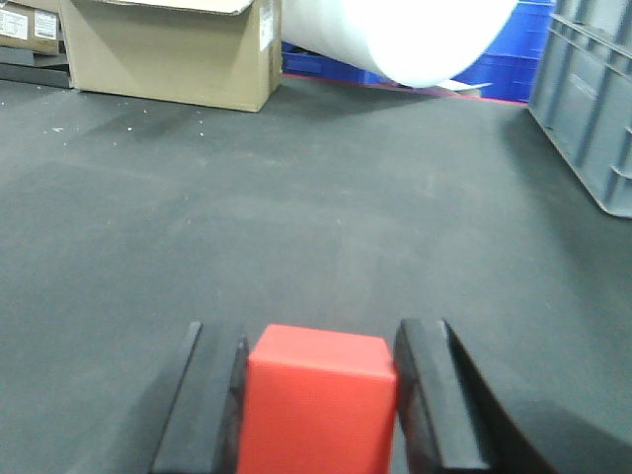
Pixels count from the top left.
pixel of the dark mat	column 346, row 197
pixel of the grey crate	column 592, row 110
